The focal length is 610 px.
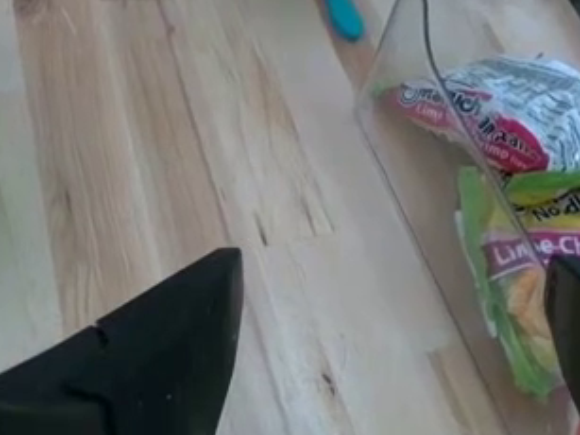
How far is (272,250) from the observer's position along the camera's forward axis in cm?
30.2

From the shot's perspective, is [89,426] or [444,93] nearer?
[89,426]

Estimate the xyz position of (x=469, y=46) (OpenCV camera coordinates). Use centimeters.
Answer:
(12.4, -11.8, 40.9)

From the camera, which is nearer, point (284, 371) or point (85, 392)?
point (85, 392)

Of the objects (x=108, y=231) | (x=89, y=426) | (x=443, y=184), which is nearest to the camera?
(x=89, y=426)

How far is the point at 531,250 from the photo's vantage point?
0.786ft

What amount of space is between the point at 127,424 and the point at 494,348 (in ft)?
0.891

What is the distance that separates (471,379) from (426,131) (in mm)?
142

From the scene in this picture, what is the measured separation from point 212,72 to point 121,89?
0.050 m

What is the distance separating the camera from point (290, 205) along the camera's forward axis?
1.037ft

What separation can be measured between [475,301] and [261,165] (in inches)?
5.17

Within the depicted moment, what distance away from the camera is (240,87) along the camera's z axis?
34.2 centimetres

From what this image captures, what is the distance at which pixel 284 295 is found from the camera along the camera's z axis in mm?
292

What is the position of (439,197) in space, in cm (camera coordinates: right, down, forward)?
(8.4, -1.1, 34.0)

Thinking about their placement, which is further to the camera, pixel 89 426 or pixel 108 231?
pixel 108 231

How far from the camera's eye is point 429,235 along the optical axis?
0.328 meters

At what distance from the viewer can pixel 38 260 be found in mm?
272

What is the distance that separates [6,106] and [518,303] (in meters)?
0.257

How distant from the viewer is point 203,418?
8.9 centimetres

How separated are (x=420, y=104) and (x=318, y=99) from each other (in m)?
0.059

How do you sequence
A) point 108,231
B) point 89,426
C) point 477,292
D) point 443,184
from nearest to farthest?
point 89,426 → point 108,231 → point 477,292 → point 443,184

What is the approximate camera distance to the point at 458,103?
1.029 feet

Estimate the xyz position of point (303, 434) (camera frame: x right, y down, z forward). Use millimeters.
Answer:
(6, 91, 267)
